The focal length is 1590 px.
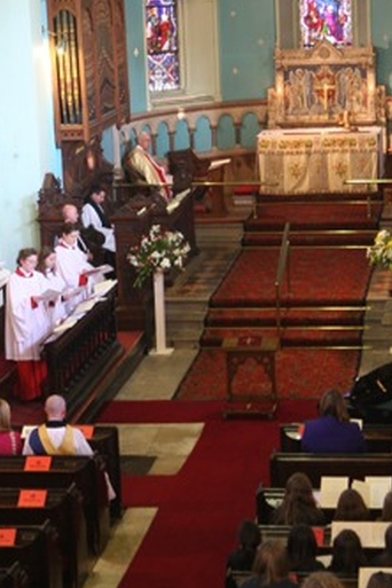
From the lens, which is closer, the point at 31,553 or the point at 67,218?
the point at 31,553

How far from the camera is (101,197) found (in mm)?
20853

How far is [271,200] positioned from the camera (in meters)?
23.5

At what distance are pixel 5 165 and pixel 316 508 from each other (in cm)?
1012

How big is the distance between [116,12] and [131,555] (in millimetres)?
11311

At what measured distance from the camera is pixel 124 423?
1667 cm

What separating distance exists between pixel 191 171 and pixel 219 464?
10.0 m

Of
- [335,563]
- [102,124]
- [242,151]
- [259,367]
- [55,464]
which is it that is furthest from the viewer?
[242,151]

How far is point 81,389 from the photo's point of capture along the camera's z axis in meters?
16.9

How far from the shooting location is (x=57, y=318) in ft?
55.8

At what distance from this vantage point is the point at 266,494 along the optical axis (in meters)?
11.9

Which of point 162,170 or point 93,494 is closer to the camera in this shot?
point 93,494

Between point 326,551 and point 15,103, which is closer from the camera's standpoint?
point 326,551

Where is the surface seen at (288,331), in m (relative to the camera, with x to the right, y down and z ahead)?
(1.11, 0.46, 19.14)

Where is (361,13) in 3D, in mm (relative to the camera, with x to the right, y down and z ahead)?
(2746, -4655, 26045)

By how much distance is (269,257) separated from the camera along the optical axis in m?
21.9

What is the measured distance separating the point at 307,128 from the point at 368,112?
1.16 meters

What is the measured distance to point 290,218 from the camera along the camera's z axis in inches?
901

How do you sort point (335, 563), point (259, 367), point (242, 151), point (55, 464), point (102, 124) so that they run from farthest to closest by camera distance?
1. point (242, 151)
2. point (102, 124)
3. point (259, 367)
4. point (55, 464)
5. point (335, 563)

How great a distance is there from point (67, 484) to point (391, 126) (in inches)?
572

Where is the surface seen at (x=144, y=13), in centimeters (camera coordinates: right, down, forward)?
(-84, -459, 2577)

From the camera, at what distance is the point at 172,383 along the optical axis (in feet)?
58.5

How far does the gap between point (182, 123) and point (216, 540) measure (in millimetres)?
13683
